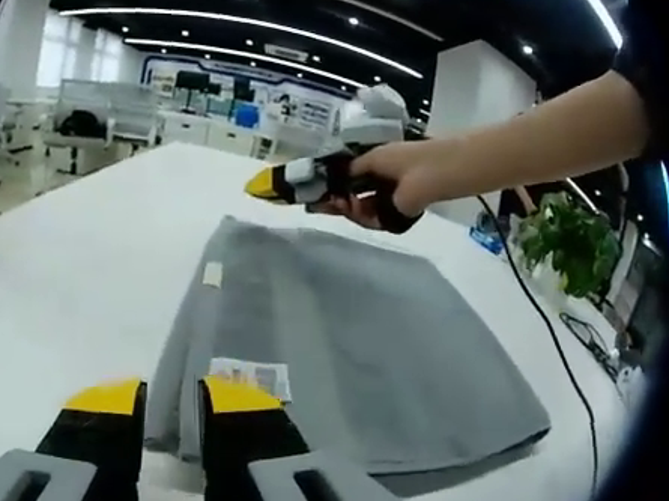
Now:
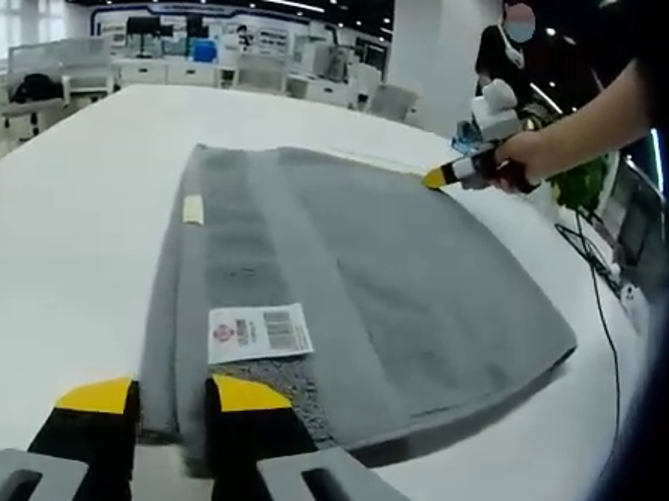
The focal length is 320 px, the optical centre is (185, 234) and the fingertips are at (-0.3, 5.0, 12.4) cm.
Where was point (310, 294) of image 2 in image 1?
[298, 357]
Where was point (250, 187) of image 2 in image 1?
[266, 260]
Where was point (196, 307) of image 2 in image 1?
[202, 355]
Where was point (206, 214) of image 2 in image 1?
[224, 279]
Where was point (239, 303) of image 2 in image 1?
[238, 356]
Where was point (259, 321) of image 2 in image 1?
[251, 373]
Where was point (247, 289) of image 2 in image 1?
[246, 346]
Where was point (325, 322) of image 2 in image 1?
[305, 381]
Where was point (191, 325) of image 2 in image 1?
[196, 369]
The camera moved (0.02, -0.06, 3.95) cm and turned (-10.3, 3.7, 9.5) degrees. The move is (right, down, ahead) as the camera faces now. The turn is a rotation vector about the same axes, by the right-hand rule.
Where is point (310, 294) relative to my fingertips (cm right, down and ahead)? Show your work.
In image 1: (298, 357)
Lens distortion: too large to triangulate
Estimated depth: about 17.2 cm
Right of the camera: about 7.2 cm
Down from the camera: about 3.4 cm
Offset = (right, down, depth) - fingertips = (7.2, 3.4, 17.2) - (-0.3, 5.0, 12.4) = (7.5, -1.6, 4.8) cm
If I closed now, would that point be between the fingertips? no
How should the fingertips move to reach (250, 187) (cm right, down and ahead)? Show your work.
In image 1: (266, 260)
Lens distortion: small
With the camera's turn undone = (266, 260) rotated by (10.3, -3.7, -9.5) degrees = (243, 191)
Parallax in x = 243 - 250 = -7 px, too small to triangulate
Estimated depth: about 28.7 cm
Right of the camera: about 6.0 cm
Down from the camera: about -4.4 cm
Offset = (right, down, depth) - fingertips = (6.0, -4.4, 28.7) - (-0.3, 5.0, 12.4) = (6.3, -9.4, 16.3) cm
If I closed now, would that point be between the fingertips? no
